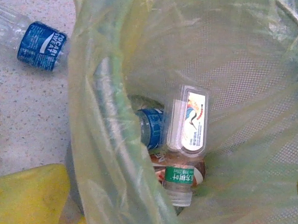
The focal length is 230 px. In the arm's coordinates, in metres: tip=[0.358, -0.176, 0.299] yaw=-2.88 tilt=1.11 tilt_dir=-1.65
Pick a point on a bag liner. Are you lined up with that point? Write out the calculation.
Bag liner: at (95, 98)
Spot straight below the gripper: (69, 209)
Error right in the picture ≈ -0.039 m, after correcting for the viewing angle (in raw pixels, the point is right of the landing spot)
Error up in the picture ≈ 0.023 m
Picture right, in the arm's axes = (cos(yaw), sin(yaw)) = (cos(-2.88), sin(-2.88)) = (-0.966, -0.259)
Picture up, in the arm's axes = (-sin(yaw), cos(yaw)) = (0.259, -0.966)
Move = error right × picture right + error up × picture up = -0.039 × (-0.966, -0.259) + 0.023 × (0.259, -0.966) = (0.044, -0.012) m
New position = tip + move = (0.358, -0.176) + (0.044, -0.012) = (0.402, -0.188) m
Length of the move = √(0.044² + (-0.012)²) = 0.046 m
Lined up (within 0.02 m)? 0.046 ≥ 0.02, so no
